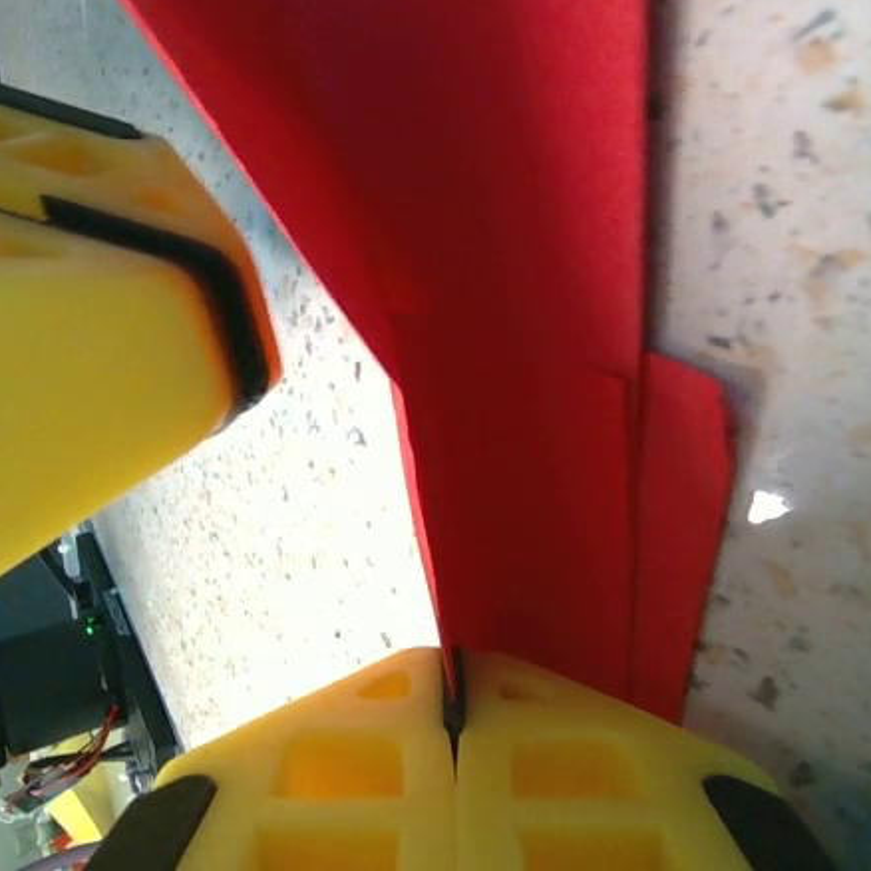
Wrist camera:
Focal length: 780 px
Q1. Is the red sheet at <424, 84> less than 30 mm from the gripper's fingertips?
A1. No

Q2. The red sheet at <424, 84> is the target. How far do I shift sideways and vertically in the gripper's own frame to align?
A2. Left by 4 mm; up by 66 mm

